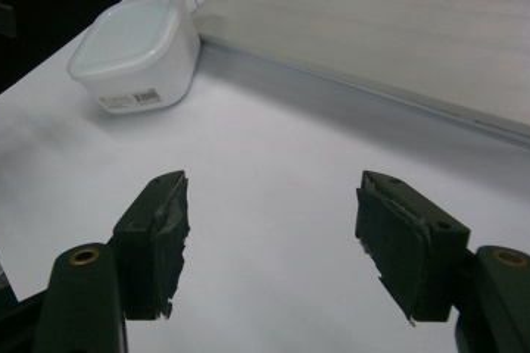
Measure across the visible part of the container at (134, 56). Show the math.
Real span ≈ 12.6 cm
Edge pixels: (72, 56), (198, 56)
Span in the image = 198 - 72 = 126 px
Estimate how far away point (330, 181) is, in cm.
23.4
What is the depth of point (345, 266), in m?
0.199
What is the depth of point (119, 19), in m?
0.339
